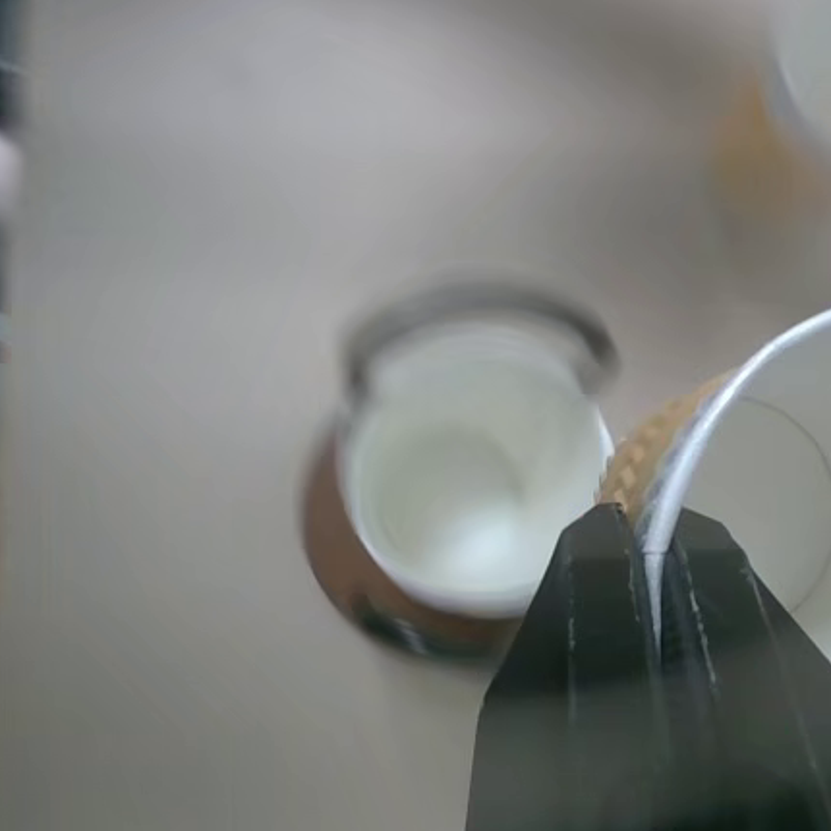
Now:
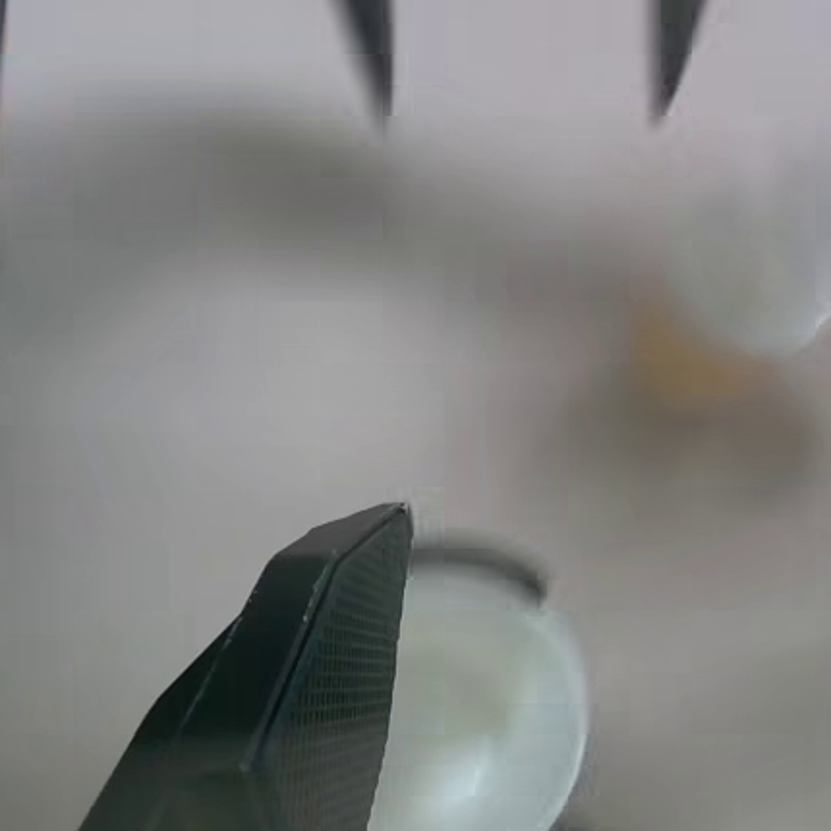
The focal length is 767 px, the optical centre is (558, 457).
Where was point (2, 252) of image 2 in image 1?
out of view
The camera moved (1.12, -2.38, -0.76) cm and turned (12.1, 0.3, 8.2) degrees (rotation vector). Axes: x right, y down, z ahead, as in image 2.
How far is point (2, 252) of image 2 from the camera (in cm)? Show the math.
In image 1: out of view, so can't triangulate
Estimated depth ≈ 33.6 cm
